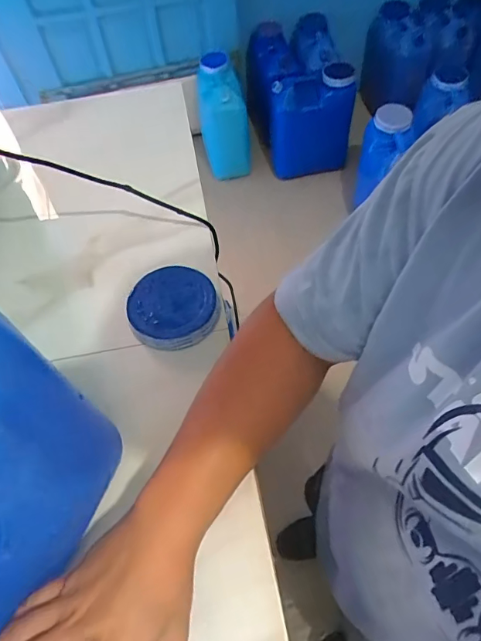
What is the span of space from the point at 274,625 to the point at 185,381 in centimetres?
27.3

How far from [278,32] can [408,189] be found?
5.735 ft

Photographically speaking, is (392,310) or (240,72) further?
(240,72)

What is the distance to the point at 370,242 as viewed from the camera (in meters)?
0.304

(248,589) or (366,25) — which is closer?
(248,589)

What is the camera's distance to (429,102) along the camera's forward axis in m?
1.587

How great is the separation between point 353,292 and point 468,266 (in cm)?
9.6

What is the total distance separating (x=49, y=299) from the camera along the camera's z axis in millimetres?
640

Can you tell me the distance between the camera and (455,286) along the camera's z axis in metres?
0.249

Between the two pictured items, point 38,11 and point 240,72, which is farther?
point 240,72

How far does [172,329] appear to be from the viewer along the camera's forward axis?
0.572 metres

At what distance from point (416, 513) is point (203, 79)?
1812mm

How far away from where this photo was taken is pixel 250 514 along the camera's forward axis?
460 mm

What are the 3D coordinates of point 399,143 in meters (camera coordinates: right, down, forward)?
(0.533, -0.595, 1.508)

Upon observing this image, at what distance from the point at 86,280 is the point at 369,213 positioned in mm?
481

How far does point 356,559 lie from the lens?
41.3cm

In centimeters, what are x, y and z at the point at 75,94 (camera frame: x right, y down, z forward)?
(-70.1, -96.1, 191.1)

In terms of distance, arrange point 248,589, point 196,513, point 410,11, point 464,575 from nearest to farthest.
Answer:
1. point 464,575
2. point 196,513
3. point 248,589
4. point 410,11

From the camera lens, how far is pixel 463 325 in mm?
246

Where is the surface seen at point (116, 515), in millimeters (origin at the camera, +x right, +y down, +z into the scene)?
(-137, 215, 495)

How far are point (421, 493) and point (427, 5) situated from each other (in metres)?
1.962

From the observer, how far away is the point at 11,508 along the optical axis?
31.1 cm

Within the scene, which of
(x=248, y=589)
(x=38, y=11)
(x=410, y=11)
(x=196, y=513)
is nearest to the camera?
(x=196, y=513)
